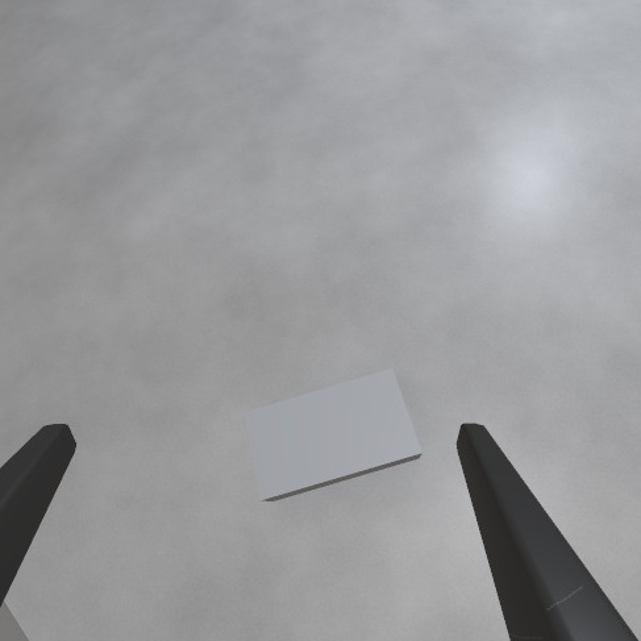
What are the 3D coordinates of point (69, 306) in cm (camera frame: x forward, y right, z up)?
(22.5, -12.8, 0.8)

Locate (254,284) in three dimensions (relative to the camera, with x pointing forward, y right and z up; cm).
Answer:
(21.4, -3.2, 1.7)

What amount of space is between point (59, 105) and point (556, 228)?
0.308m

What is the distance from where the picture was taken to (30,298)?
0.755ft

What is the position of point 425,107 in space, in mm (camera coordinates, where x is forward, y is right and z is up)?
(242, 58, 118)

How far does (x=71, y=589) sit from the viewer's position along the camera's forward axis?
0.567ft

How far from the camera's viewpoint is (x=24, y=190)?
262 mm

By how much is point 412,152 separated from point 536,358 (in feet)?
0.401

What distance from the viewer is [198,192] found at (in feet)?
0.794

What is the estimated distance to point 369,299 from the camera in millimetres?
202

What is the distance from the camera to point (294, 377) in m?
0.193

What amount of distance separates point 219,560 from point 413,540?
0.241 feet

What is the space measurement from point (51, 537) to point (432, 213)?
0.716 ft

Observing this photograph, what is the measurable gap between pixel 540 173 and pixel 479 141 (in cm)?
3.5

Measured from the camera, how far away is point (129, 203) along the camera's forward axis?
0.246 meters

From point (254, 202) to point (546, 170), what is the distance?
147 mm

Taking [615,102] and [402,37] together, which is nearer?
[615,102]

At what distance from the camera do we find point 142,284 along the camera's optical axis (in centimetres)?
22.3

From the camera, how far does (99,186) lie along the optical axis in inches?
10.02
